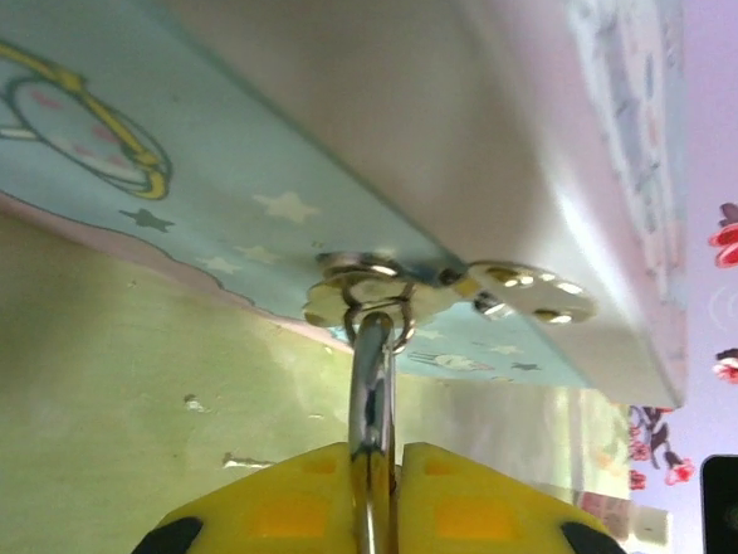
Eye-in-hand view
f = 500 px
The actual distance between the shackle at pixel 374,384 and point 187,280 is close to 0.042 metres.
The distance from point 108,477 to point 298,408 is 0.045 metres.
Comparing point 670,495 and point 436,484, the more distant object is point 670,495.
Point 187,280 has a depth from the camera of 0.090 metres.
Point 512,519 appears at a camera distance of 0.063 metres.
